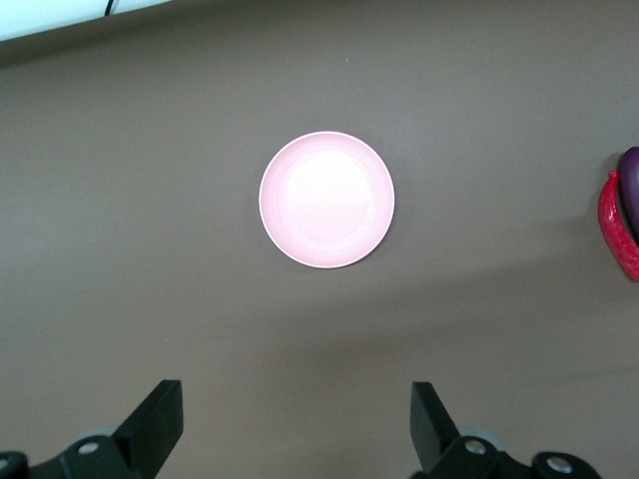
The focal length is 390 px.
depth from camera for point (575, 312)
Depth: 56.2 cm.
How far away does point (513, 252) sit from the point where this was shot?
It's 56.4 cm away.
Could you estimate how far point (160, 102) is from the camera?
Close to 59.8 cm.
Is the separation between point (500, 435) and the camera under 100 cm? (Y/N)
Y
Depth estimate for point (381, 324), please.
It's about 58.9 cm away.
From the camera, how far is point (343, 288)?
The camera is 59.1 cm from point (343, 288).
